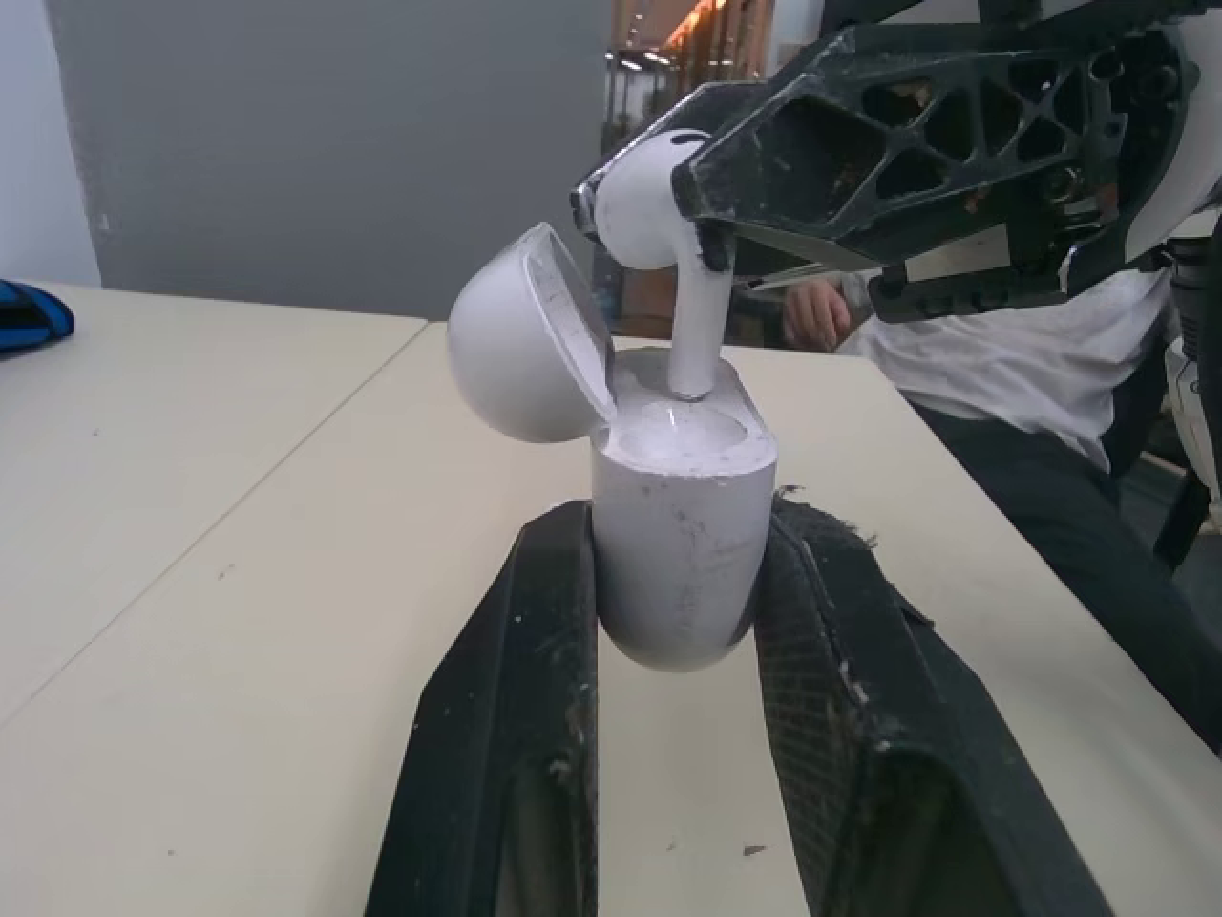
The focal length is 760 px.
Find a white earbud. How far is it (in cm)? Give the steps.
Pixel: (646, 234)
Edges: (644, 142), (694, 399)
Size in pixels = √((694 − 644)² + (399 − 142)²) = 262 px
True size ≈ 2.7 cm
Depth = focal length × true size / size in pixels = 760 × 2.7 / 262 = 7.8 cm
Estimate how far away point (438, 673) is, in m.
0.066
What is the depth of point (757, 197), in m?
0.074
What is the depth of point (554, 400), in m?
0.079
